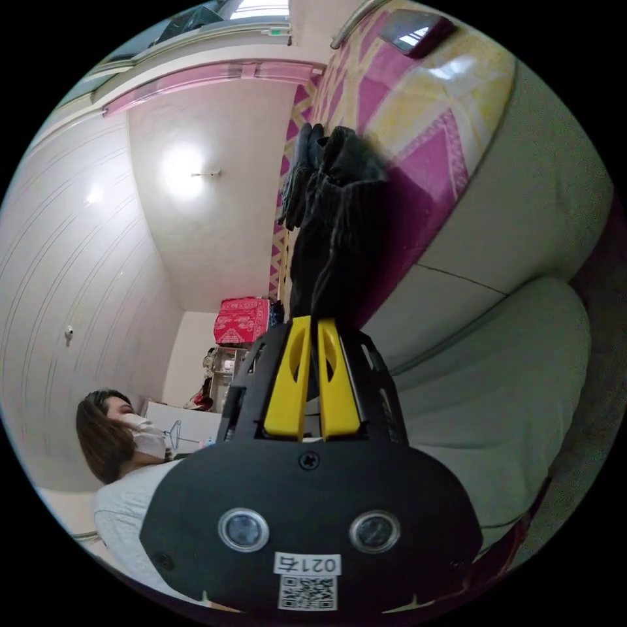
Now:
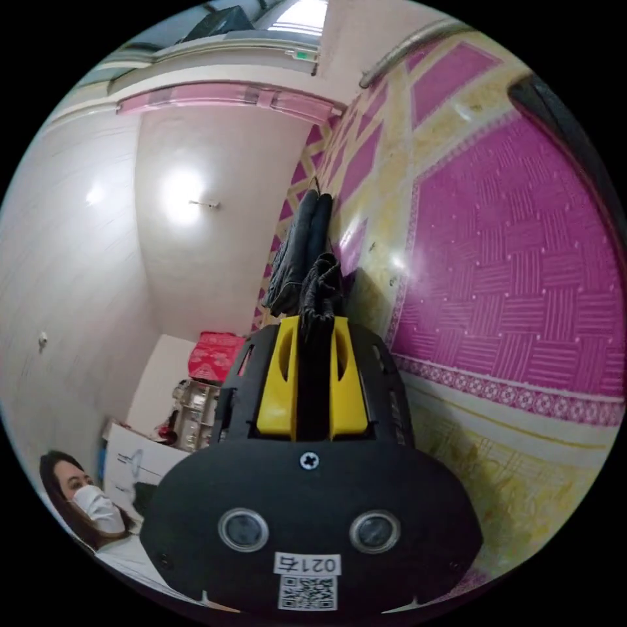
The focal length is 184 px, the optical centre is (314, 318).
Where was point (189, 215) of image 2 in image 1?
[192, 188]
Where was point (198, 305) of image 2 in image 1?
[215, 274]
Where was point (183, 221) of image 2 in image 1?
[187, 196]
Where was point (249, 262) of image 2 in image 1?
[257, 220]
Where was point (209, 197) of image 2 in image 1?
[210, 167]
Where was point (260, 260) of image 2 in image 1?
[268, 217]
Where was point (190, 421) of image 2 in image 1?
[223, 386]
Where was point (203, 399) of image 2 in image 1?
[233, 362]
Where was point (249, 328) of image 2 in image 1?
[267, 288]
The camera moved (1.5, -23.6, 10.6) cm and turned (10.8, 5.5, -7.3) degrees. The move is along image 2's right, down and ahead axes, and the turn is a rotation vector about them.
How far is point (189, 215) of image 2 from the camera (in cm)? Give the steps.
Match in image 1: (192, 188)
Lens distortion: too large to triangulate
Depth ≈ 159.2 cm
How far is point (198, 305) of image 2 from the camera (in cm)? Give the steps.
Match in image 1: (215, 274)
Lens distortion: too large to triangulate
Depth ≈ 261.7 cm
